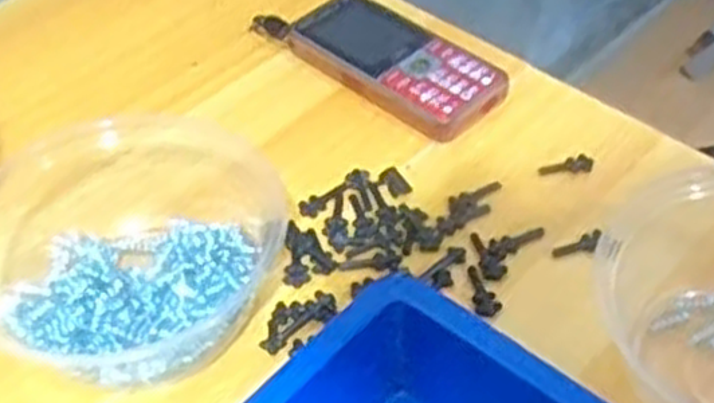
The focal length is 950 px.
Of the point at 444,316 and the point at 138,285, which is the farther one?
the point at 138,285

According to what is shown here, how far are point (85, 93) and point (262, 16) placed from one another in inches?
4.58

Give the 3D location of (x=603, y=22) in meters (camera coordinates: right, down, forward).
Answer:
(0.351, -0.256, 1.345)

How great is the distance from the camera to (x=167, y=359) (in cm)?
39.6

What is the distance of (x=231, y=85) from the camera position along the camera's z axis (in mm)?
565

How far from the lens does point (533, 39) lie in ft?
3.943

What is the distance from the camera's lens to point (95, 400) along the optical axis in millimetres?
413

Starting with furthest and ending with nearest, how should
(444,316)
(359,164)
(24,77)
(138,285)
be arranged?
(24,77) → (359,164) → (138,285) → (444,316)

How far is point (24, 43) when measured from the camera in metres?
0.583

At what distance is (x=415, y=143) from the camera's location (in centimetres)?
51.5

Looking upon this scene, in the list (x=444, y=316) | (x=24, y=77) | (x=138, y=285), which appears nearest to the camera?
(x=444, y=316)

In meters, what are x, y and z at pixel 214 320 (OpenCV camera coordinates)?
(-0.060, 0.050, 0.406)

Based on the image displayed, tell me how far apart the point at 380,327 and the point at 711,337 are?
0.155 meters

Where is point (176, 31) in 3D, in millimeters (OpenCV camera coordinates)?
(-112, -105, 597)

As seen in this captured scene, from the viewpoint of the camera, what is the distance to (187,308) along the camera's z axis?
1.359 feet

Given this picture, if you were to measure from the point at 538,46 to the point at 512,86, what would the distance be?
0.706 metres

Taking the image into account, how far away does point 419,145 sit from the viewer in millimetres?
514

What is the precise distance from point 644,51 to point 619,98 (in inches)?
4.13

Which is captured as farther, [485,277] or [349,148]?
[349,148]

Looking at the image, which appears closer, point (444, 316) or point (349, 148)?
point (444, 316)

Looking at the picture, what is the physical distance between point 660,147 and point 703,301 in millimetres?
108

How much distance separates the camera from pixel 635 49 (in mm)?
1378

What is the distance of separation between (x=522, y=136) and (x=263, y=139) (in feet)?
0.473
